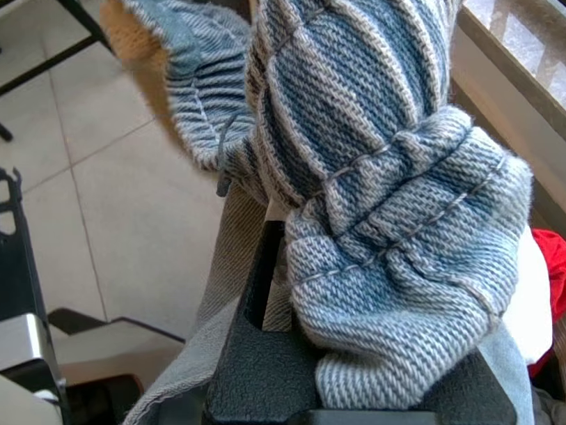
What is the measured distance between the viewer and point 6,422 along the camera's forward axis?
32.0 cm

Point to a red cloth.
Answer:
[557, 265]

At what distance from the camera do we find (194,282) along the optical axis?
3.525ft

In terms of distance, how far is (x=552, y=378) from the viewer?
18.85 inches

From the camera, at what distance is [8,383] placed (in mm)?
349
